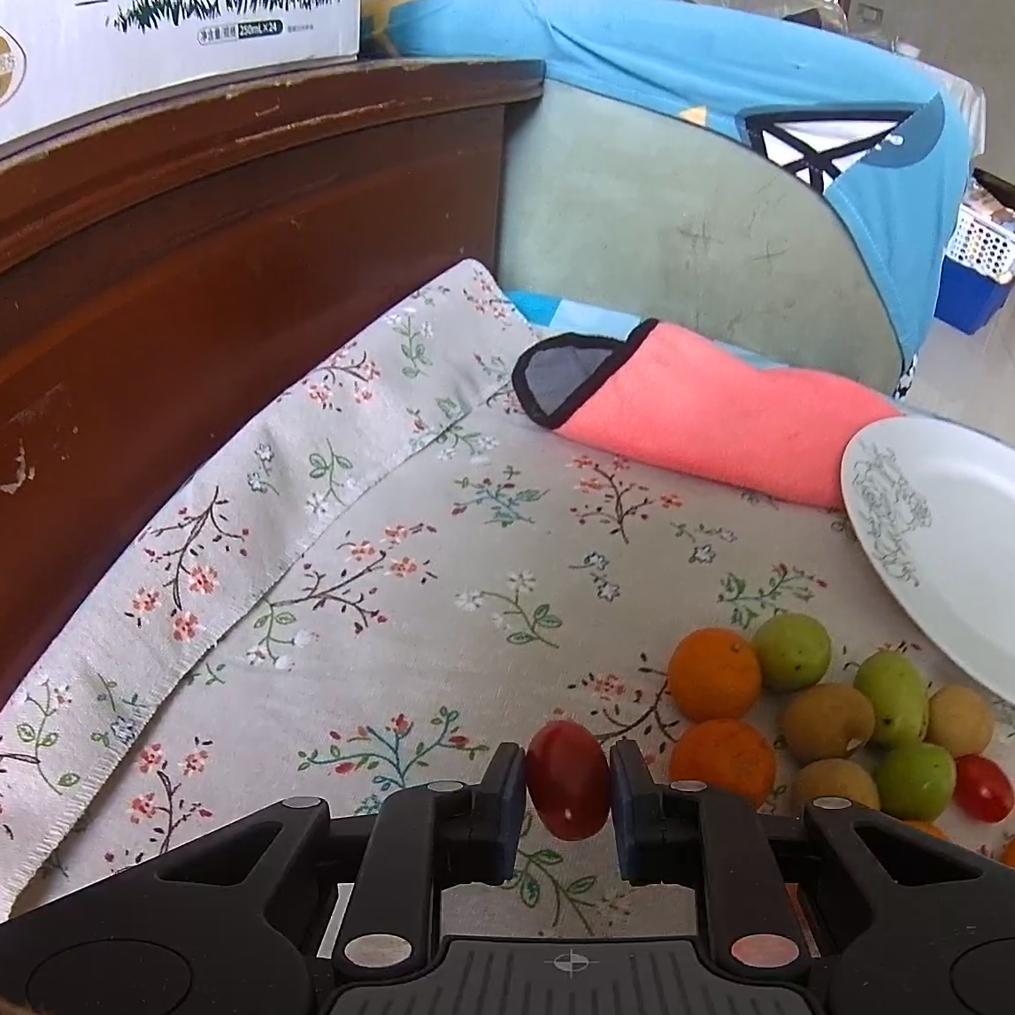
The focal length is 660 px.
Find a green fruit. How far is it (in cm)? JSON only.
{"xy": [791, 644], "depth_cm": 20.9}
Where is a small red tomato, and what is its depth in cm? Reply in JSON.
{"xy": [982, 788], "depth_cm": 19.0}
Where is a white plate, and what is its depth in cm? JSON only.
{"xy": [982, 549], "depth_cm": 29.0}
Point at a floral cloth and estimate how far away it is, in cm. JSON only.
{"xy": [285, 636], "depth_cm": 22.4}
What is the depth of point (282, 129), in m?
0.187
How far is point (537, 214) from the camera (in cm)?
42.9
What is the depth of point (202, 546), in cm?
21.4
